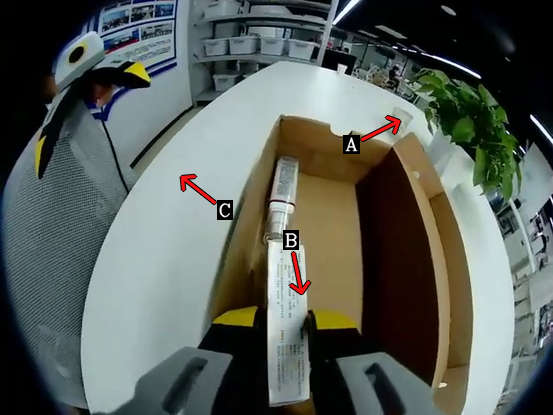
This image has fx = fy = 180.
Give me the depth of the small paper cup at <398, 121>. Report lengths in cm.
approximately 40.1 cm
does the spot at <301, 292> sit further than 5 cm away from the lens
yes
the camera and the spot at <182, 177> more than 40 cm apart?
no
